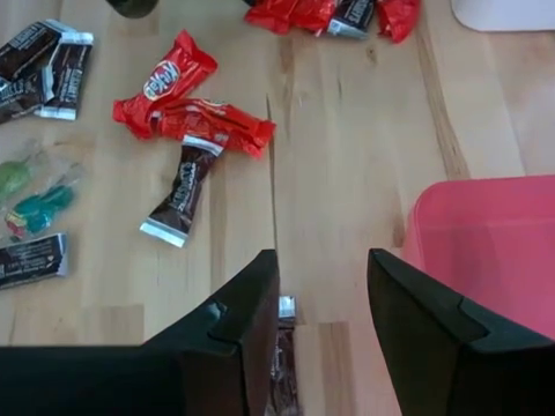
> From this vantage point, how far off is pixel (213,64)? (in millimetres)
287 mm
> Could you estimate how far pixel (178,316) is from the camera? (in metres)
0.245 m
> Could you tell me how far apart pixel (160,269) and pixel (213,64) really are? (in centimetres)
15.7 cm
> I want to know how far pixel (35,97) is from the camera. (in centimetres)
29.1 cm
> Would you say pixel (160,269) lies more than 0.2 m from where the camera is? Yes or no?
yes
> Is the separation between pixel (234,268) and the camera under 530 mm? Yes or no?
yes
